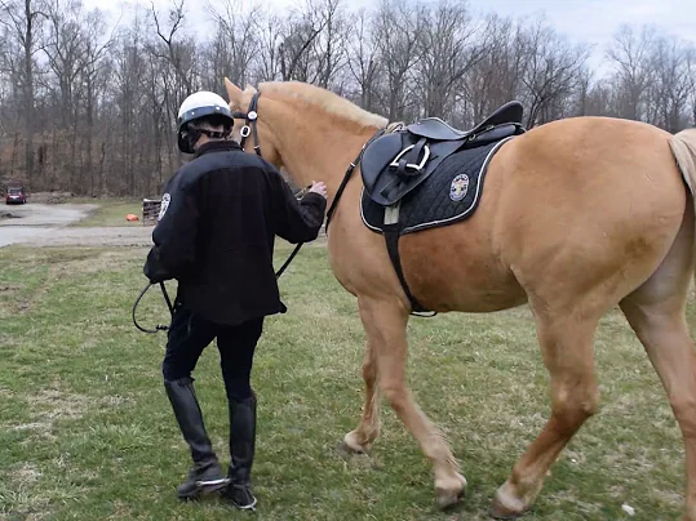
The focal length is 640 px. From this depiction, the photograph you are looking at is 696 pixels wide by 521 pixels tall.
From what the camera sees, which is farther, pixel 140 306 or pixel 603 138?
pixel 140 306

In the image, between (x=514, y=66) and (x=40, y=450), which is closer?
(x=40, y=450)

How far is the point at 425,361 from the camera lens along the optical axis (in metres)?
5.95

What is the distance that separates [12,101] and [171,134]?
15.4 m

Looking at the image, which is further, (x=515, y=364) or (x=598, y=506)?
(x=515, y=364)

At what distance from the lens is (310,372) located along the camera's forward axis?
556cm

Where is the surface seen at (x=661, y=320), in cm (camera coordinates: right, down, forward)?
(144, 28, 306)

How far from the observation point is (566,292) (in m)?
2.85

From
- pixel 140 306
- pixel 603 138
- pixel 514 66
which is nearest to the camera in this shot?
pixel 603 138

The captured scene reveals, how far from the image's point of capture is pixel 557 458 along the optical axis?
3528 mm

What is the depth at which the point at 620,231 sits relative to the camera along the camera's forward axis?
8.95ft

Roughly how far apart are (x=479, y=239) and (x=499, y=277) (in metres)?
0.21

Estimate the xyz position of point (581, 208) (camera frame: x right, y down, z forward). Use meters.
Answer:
(0.98, -0.22, 2.79)

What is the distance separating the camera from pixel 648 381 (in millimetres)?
5438

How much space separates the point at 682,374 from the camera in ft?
9.88

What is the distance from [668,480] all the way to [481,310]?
1461mm

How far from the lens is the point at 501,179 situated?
302cm

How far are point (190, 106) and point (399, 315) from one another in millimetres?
1513

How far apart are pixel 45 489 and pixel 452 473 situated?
84.7 inches

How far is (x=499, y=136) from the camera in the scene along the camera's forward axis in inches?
134

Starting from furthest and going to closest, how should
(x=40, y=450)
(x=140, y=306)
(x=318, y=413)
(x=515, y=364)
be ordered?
(x=140, y=306)
(x=515, y=364)
(x=318, y=413)
(x=40, y=450)

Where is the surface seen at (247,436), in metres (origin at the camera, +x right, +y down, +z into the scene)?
(-0.52, 0.91, 3.29)

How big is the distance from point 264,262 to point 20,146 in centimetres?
6169
